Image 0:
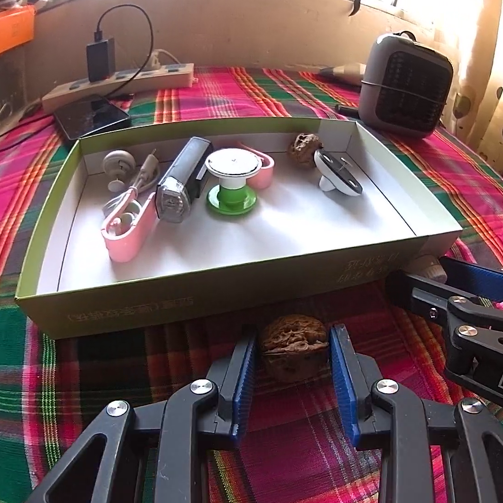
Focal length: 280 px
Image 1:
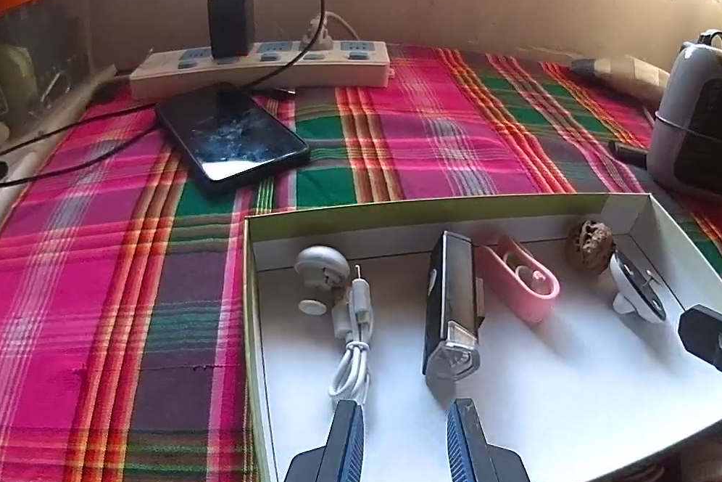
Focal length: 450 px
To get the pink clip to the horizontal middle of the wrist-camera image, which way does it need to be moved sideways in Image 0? Right
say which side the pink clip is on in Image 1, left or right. Right
